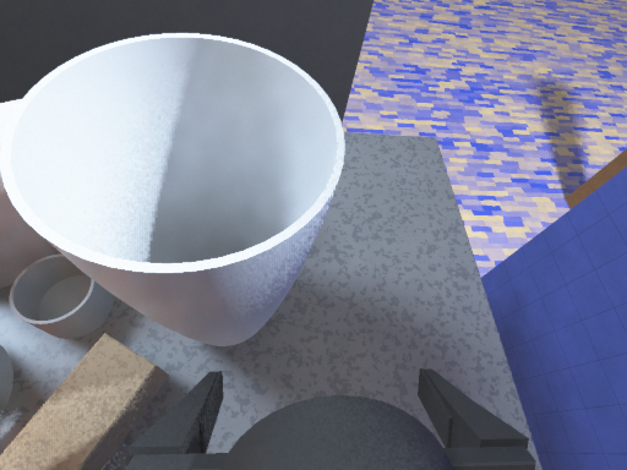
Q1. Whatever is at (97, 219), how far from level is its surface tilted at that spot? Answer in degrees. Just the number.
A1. 84

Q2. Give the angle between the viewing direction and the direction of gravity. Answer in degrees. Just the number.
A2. 32

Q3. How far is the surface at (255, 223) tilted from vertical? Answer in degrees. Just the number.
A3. 9

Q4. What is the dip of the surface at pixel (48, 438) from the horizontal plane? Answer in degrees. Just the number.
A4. 0

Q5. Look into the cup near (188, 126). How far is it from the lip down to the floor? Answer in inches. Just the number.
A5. 5

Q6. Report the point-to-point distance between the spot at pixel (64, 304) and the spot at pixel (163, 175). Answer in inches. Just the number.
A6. 4

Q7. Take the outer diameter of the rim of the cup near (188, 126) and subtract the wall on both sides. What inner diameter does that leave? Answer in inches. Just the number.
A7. 3

